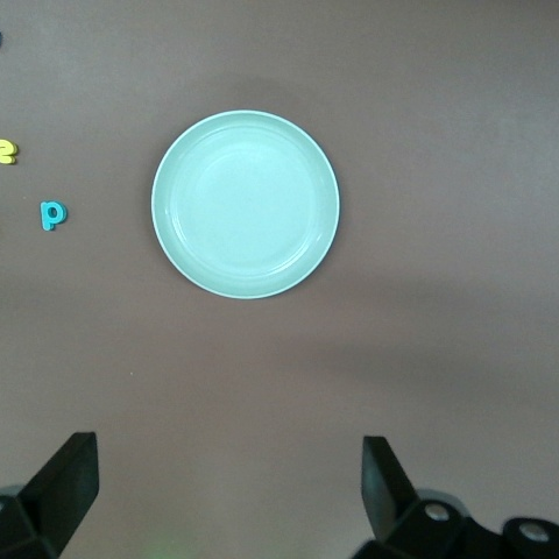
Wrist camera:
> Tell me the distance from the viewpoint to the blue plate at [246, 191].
about 493 millimeters
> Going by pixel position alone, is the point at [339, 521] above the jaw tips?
no
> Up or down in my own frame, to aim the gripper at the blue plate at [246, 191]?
up
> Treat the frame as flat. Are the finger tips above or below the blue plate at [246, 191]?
below
